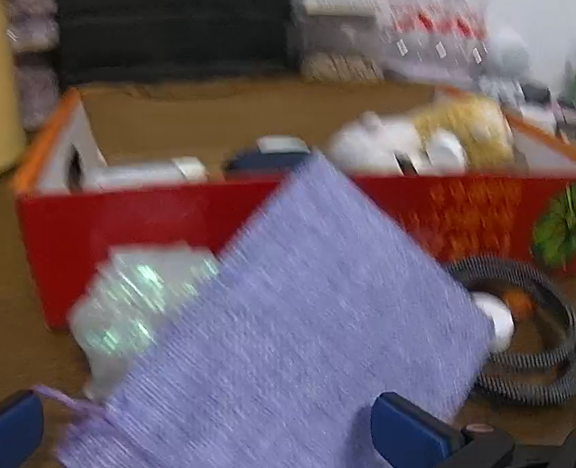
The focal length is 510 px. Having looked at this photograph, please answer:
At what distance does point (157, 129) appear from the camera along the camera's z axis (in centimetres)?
40.2

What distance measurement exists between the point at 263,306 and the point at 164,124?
0.285 meters

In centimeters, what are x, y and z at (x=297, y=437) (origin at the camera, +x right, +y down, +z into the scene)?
(0.4, 6.1, 14.4)

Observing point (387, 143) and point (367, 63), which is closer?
point (387, 143)

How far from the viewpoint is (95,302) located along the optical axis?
0.541 ft

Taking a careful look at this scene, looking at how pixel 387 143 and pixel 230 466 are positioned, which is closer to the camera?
pixel 230 466

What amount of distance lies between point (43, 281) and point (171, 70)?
0.393 meters

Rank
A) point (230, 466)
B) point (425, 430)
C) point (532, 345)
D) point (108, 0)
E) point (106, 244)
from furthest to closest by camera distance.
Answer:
point (108, 0) > point (532, 345) > point (106, 244) > point (230, 466) > point (425, 430)

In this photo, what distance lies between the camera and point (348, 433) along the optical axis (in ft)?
0.490

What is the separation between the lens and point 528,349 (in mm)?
225

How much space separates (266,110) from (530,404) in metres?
0.317

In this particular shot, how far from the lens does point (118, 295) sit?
16.4cm

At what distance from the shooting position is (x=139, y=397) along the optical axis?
0.135 metres

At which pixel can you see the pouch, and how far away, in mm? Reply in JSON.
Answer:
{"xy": [275, 350], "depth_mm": 153}

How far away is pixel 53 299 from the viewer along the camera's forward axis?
20.4 centimetres

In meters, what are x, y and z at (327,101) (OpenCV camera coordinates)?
(0.037, -0.116, 0.430)

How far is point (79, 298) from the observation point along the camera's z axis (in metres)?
0.207

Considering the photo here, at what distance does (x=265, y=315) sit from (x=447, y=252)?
128 mm
